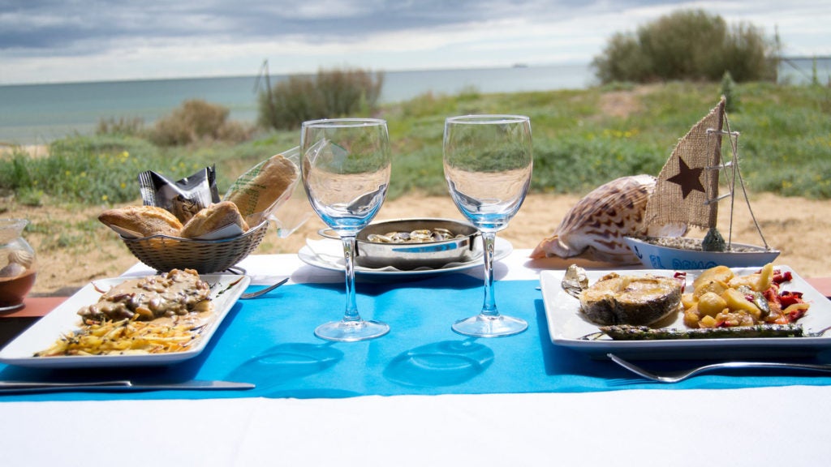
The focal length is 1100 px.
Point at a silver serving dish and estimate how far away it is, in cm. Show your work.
Pixel: (417, 249)
Edge pixels: (320, 234), (474, 242)
Size in the image = √((474 − 320)² + (242 − 234)²) = 154 px
Physical size ≈ 17.1 cm
Distance = focal length × physical size / size in the image = 1100 × 17.1 / 154 = 122.1 cm
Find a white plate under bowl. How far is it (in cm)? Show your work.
Pixel: (336, 260)
Edge pixels: (298, 255), (507, 255)
Size in the image = 507 − 298 = 209 px
Physical size ≈ 24.5 cm
Distance = focal length × physical size / size in the image = 1100 × 24.5 / 209 = 128.9 cm
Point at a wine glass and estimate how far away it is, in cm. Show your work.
Pixel: (346, 198)
Edge pixels: (343, 120), (351, 340)
Size in the image = √((351 − 343)² + (340 − 120)²) = 220 px
Physical size ≈ 20.3 cm
Distance = focal length × physical size / size in the image = 1100 × 20.3 / 220 = 101.5 cm
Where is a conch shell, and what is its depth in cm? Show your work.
Pixel: (606, 223)
Edge pixels: (531, 256), (654, 190)
Size in the image = √((654 − 531)² + (256 − 190)²) = 140 px
Physical size ≈ 16.5 cm
Distance = focal length × physical size / size in the image = 1100 × 16.5 / 140 = 129.6 cm
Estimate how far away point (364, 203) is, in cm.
101.9
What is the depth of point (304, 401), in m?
0.915
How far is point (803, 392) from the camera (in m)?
0.903
